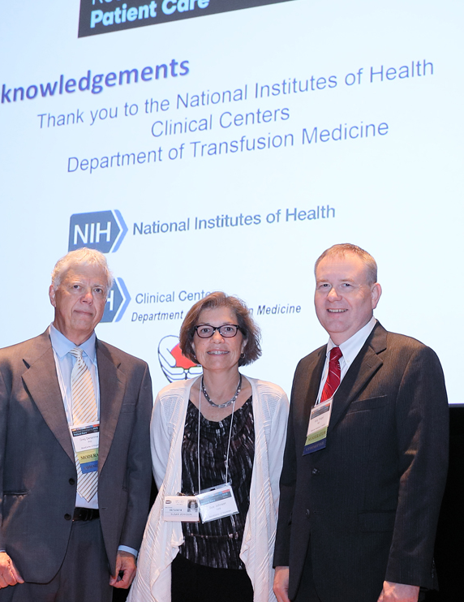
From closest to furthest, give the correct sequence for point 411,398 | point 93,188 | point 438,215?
point 411,398 → point 438,215 → point 93,188

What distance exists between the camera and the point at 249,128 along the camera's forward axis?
395 cm

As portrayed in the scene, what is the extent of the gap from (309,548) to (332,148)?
88.3 inches

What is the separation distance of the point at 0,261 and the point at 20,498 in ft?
8.04

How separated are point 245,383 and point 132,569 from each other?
57 centimetres

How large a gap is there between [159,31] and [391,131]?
4.50 ft

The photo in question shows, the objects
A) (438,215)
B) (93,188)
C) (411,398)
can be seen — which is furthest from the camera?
(93,188)

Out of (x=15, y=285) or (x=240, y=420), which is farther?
(x=15, y=285)

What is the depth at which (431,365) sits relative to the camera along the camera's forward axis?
194 cm

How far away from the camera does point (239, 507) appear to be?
214 centimetres

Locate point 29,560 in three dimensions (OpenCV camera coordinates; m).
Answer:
(-0.49, 0.63, 2.00)

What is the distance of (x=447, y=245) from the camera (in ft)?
11.5

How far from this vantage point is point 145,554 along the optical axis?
215 centimetres

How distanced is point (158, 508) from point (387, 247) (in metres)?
1.85

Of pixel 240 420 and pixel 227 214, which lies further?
pixel 227 214

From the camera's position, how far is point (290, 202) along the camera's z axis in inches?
150

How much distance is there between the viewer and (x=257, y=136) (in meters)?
3.93

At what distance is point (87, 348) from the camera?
2270 millimetres

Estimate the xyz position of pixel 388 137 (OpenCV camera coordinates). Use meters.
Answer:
(0.69, -0.72, 3.70)

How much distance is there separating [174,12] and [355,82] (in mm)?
1068

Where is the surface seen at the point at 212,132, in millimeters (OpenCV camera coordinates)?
(-96, -810, 4026)

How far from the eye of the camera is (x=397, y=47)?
376cm

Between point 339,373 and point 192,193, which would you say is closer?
point 339,373
